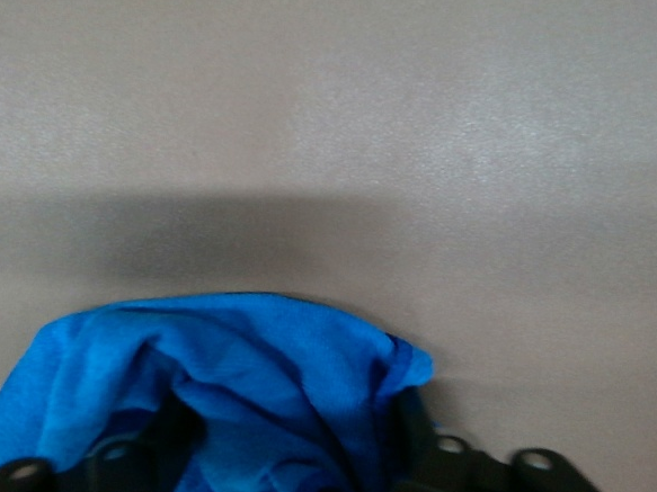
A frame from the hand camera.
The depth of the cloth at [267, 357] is 14 cm.
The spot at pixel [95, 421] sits 13 cm from the camera.
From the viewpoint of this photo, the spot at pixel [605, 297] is 15 cm away.
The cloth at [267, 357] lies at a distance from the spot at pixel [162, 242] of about 5 cm.
